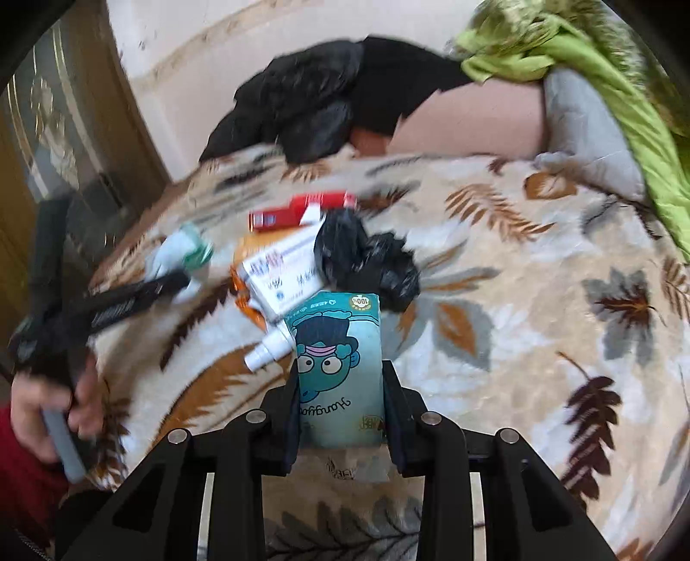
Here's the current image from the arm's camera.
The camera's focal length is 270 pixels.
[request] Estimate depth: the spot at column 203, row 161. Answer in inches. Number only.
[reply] 25.7
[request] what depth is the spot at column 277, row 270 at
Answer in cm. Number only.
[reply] 20.0
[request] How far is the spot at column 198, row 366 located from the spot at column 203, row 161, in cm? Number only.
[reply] 71.0
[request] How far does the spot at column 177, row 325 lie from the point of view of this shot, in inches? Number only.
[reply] 10.2
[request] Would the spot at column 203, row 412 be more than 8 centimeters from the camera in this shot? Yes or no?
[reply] yes
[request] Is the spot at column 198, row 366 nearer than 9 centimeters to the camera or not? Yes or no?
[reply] no
